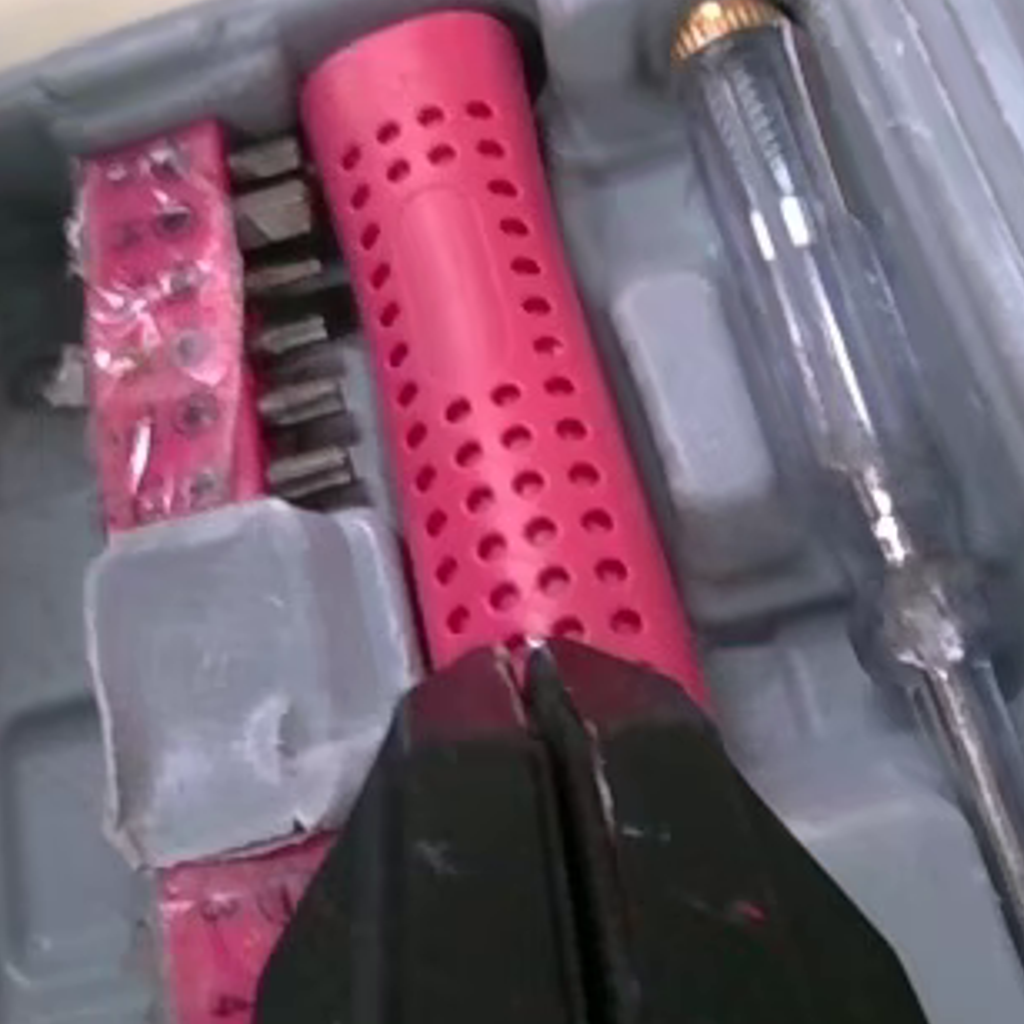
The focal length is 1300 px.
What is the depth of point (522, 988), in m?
0.060
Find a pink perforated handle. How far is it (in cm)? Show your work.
Location: (488, 395)
Edges: (381, 404), (594, 350)
Span in pixels = √((594 − 381)² + (404 − 350)²) = 220 px
True span ≈ 2.0 cm
Depth = focal length × true span ÷ span in pixels = 1300 × 2.0 ÷ 220 = 11.8 cm
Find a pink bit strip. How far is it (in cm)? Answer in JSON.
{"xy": [175, 381], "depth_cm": 11.9}
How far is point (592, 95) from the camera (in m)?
0.124
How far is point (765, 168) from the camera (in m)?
0.112
